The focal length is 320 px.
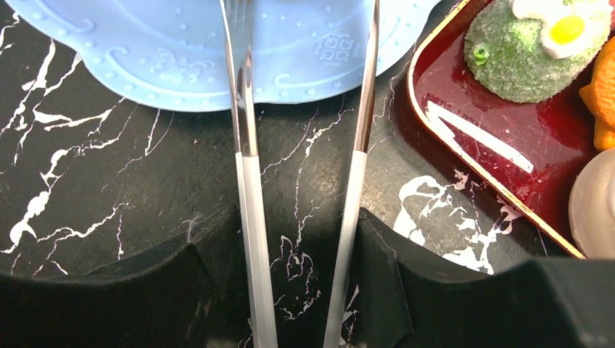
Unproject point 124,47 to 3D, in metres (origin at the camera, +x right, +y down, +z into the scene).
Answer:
(-0.095, -0.067, 0.161)

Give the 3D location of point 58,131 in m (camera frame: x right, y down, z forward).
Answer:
(-0.133, -0.024, 0.166)

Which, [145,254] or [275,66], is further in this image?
[275,66]

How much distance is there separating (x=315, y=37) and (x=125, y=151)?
116 millimetres

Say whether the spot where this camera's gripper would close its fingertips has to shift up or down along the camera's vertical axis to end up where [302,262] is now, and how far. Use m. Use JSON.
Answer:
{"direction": "down", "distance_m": 0.023}

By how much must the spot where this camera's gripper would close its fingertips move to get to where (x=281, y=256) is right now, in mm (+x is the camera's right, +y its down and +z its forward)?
(-5, 21, 3)

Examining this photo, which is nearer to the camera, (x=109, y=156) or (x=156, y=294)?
(x=156, y=294)

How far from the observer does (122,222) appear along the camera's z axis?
0.157 metres

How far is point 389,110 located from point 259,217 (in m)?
0.086

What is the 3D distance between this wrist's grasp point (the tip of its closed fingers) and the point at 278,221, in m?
0.010

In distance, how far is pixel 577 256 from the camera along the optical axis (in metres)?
0.128

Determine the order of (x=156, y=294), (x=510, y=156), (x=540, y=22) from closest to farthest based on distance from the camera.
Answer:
(x=156, y=294) → (x=540, y=22) → (x=510, y=156)

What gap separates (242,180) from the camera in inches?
5.24

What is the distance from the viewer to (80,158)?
0.536 feet

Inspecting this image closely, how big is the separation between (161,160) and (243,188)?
0.058m

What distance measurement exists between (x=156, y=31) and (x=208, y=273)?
0.136m

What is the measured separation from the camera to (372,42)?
0.143 m

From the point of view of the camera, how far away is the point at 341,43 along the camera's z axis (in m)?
0.159

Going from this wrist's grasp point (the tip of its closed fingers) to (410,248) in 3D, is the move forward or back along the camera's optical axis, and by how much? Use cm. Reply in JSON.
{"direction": "back", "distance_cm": 5.7}

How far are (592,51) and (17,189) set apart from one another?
0.279 metres

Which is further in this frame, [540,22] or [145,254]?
[540,22]

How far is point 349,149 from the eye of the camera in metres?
0.159

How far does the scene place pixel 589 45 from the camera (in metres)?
0.130

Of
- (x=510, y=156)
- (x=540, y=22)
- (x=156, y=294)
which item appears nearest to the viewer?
(x=156, y=294)

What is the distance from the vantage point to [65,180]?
0.162 meters

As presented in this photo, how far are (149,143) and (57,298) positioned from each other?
0.132 meters

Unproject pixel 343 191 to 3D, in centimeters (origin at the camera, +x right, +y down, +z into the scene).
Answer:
(1.7, 0.7, 15.6)
